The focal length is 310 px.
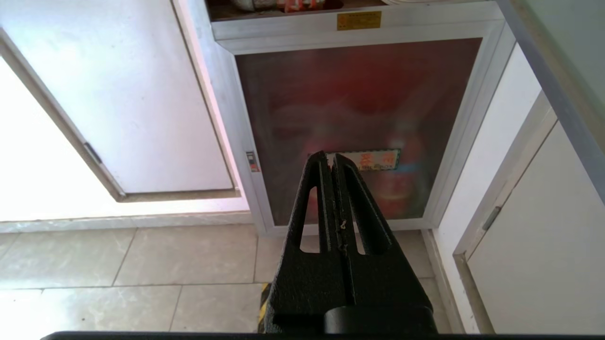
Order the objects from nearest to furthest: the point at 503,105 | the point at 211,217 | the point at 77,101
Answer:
the point at 503,105, the point at 77,101, the point at 211,217

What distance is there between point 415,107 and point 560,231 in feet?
1.344

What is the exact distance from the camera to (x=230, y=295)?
121.2 cm

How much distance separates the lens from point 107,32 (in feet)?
2.888

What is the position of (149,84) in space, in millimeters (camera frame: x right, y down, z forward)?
(-499, -277, 993)

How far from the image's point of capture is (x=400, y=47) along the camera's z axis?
27.20 inches

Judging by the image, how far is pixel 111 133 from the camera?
3.717ft

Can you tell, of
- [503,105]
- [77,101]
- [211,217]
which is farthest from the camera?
[211,217]

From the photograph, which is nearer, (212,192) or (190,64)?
(190,64)

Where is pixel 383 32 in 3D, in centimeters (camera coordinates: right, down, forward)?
(17.5, -30.0, 66.8)

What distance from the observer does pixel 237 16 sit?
0.674 meters

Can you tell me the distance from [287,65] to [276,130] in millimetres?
192

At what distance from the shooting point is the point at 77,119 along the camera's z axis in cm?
108.9

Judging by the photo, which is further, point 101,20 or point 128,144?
point 128,144

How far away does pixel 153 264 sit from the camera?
4.361ft

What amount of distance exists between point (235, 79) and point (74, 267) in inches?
48.21

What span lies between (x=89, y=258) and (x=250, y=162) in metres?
1.006

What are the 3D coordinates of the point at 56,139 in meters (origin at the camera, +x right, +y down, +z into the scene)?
(-0.899, -0.109, 1.113)

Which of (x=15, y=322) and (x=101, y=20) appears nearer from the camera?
(x=101, y=20)

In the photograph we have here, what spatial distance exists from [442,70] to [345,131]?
0.923 feet

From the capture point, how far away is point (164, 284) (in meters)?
1.261

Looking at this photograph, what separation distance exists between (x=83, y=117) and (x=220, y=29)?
2.433ft

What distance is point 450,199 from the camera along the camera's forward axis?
3.420 feet
